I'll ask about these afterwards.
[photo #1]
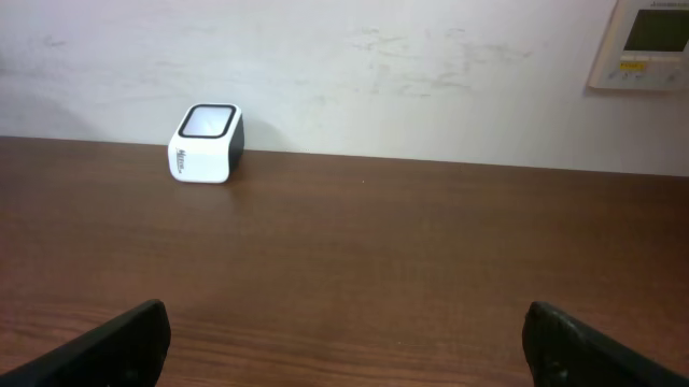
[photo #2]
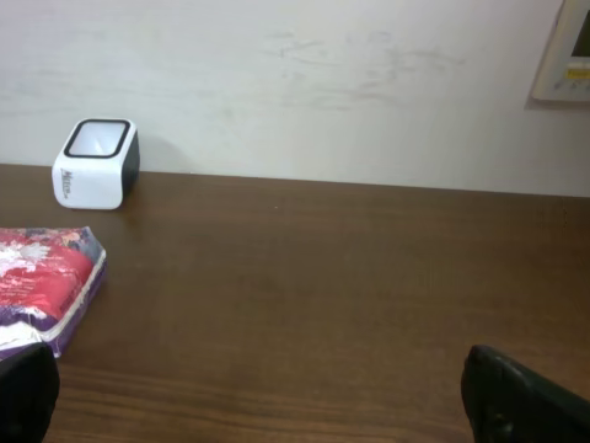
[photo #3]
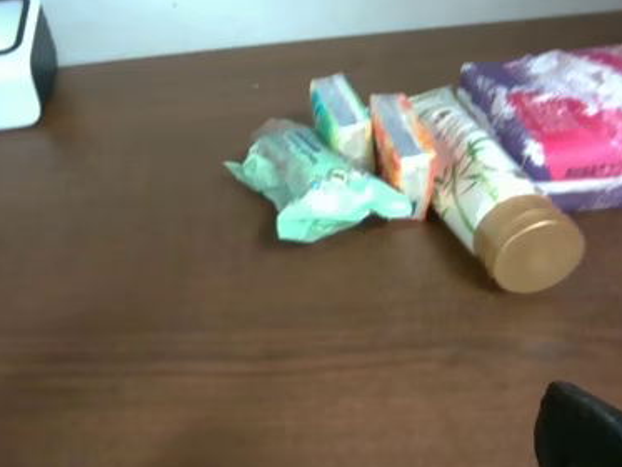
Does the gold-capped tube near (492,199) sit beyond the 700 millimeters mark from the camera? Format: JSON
{"value": false}
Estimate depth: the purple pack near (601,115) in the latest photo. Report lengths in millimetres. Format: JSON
{"value_mm": 333}
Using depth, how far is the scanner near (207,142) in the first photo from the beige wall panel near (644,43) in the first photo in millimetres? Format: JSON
{"value_mm": 652}
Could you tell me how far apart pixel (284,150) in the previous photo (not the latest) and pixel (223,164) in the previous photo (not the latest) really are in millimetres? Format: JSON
{"value_mm": 100}
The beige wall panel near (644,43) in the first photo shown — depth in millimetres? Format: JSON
{"value_mm": 505}
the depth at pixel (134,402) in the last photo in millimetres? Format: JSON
{"value_mm": 265}
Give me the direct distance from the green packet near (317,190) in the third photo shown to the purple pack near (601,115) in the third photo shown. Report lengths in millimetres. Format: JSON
{"value_mm": 173}
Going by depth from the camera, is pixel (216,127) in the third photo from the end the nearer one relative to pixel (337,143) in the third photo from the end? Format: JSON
{"value": true}
